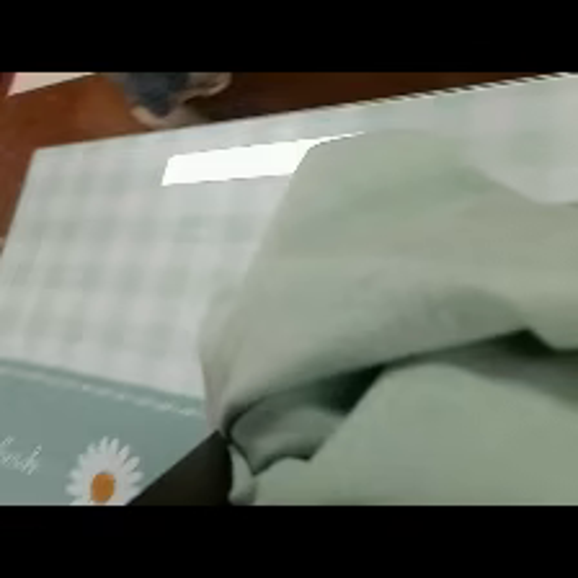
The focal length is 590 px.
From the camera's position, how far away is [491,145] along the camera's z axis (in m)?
0.535

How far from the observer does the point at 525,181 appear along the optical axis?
51.0cm

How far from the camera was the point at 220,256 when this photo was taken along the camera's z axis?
67.8 cm

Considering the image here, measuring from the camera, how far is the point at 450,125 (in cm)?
56.5

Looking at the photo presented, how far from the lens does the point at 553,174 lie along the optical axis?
19.73 inches
